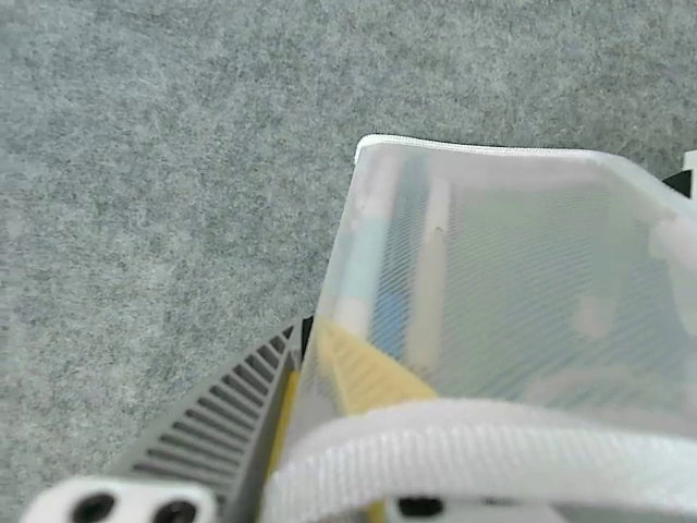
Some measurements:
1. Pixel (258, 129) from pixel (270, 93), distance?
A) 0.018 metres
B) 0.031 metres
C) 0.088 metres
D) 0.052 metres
A
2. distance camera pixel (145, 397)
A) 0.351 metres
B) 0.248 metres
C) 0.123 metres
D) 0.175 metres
B
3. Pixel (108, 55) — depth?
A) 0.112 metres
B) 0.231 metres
B
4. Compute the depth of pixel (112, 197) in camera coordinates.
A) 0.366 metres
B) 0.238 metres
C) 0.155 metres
B
